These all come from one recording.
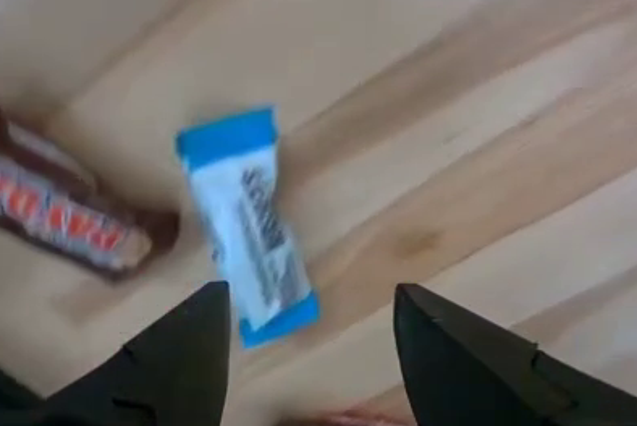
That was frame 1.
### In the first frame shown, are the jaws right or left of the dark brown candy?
right

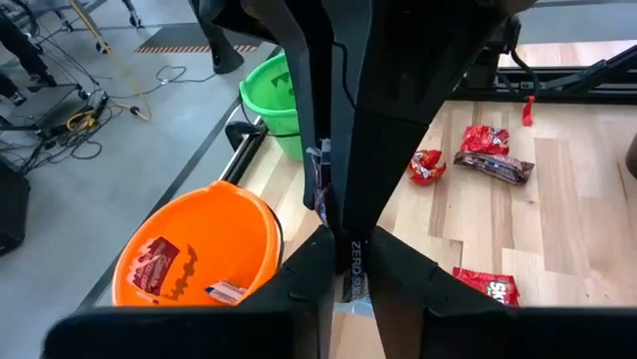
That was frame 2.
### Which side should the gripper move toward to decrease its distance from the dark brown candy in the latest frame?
right

